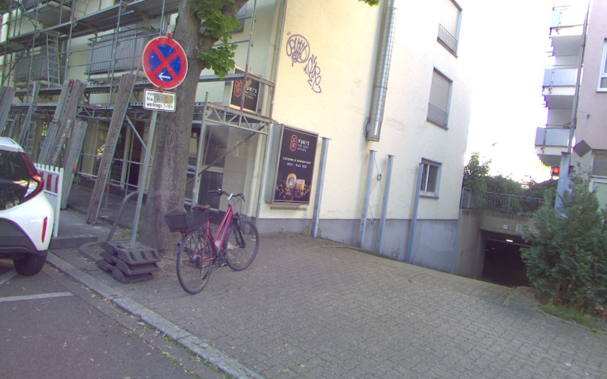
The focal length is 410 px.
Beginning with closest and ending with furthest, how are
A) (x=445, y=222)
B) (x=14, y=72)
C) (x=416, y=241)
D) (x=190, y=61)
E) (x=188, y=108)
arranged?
(x=190, y=61)
(x=188, y=108)
(x=416, y=241)
(x=445, y=222)
(x=14, y=72)

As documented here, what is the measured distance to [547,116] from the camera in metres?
21.5

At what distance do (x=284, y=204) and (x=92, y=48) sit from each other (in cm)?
823

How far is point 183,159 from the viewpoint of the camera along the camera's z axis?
238 inches

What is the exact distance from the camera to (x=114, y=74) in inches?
438

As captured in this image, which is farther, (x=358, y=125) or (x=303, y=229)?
(x=358, y=125)

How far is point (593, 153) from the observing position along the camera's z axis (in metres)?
11.6

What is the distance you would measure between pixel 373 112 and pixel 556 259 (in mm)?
6443

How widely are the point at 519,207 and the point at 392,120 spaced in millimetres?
13619

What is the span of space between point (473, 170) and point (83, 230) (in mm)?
16707

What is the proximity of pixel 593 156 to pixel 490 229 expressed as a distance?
9.82 m

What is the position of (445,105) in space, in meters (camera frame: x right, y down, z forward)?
(5.51, -3.11, 15.75)

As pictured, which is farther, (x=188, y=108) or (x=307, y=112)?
(x=307, y=112)

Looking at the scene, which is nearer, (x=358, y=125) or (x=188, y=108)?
(x=188, y=108)

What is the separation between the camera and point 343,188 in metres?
10.9

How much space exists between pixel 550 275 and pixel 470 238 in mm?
14849

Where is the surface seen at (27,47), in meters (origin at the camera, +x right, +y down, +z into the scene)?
(-11.24, -5.59, 17.05)

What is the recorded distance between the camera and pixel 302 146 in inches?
356

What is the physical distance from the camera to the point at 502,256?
29.9m

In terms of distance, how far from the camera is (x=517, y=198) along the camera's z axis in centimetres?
2206

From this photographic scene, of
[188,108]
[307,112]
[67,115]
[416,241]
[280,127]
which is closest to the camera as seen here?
[188,108]

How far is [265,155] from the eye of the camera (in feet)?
28.5

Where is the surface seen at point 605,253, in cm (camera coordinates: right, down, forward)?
(396, 81, 531)
